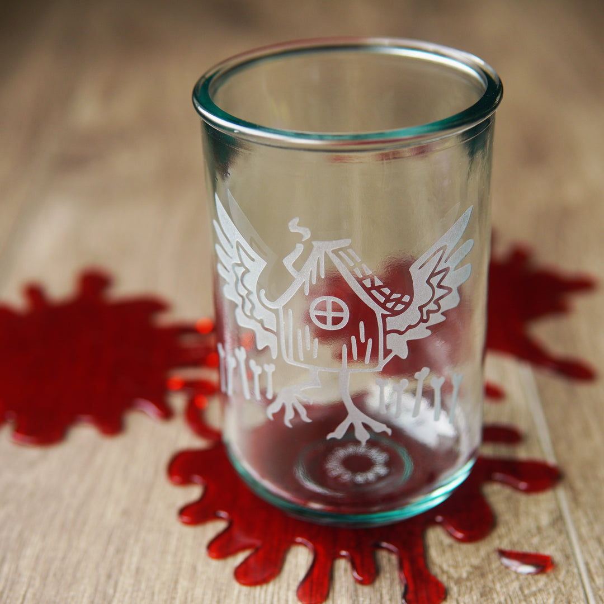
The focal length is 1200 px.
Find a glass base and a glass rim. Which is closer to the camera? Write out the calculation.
Glass base: pixel (359, 488), depth ≈ 35.7 cm
Glass rim: pixel (349, 138), depth ≈ 29.9 cm
Compare the depths: 29.9 < 35.7
Closer to the camera: glass rim
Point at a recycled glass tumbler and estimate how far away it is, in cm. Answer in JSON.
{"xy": [349, 270], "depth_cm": 32.3}
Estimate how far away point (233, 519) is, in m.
0.364
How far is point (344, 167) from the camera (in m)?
0.314
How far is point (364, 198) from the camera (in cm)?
32.1
